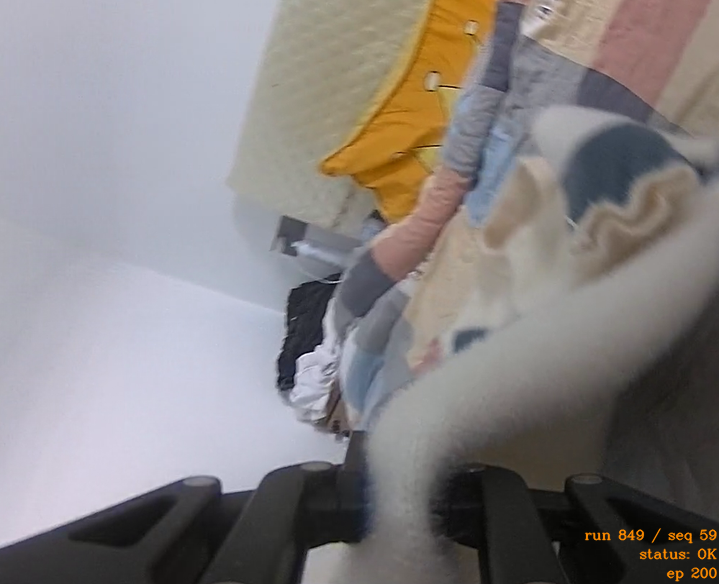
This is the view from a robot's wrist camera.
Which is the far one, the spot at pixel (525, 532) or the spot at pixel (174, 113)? The spot at pixel (174, 113), by depth.
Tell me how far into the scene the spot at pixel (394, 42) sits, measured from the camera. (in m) The spot at pixel (394, 42) sits about 1.23 metres away.
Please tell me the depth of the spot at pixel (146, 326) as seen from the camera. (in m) The spot at pixel (146, 326) sits about 1.76 metres away.
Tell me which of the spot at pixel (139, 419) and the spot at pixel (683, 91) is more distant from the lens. That's the spot at pixel (139, 419).
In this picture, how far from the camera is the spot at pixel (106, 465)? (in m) Estimated at 1.35 metres.
